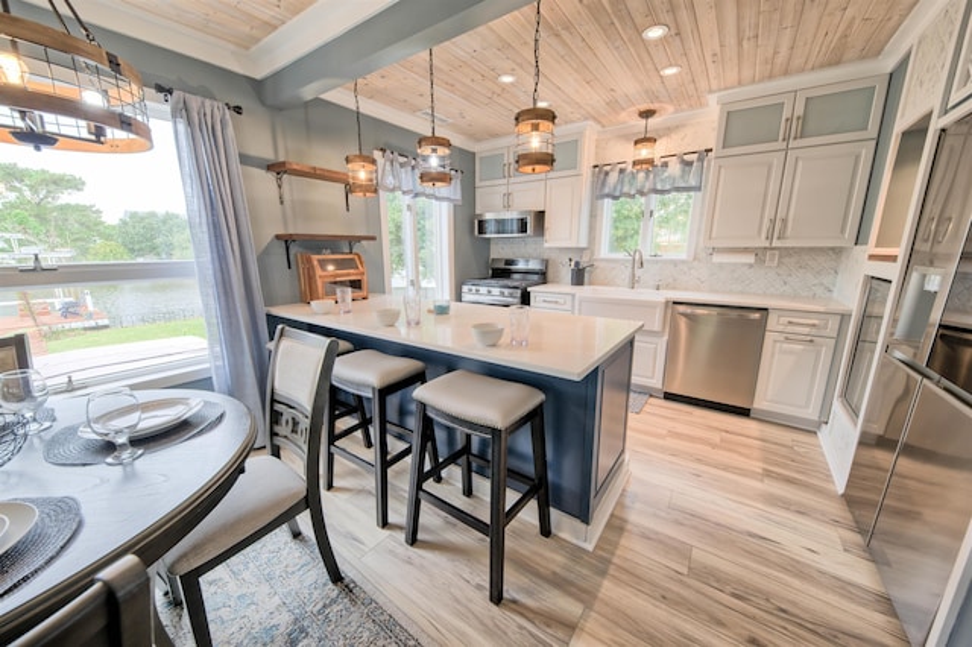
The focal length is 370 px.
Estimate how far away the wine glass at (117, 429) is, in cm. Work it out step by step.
Opposite edges: (114, 389), (114, 465)
Physical size ~ 21.6 cm
Size in the image = 465 - 389 = 76 px
Depth = focal length * physical size / size in the image = 370 * 21.6 / 76 = 105.2 cm
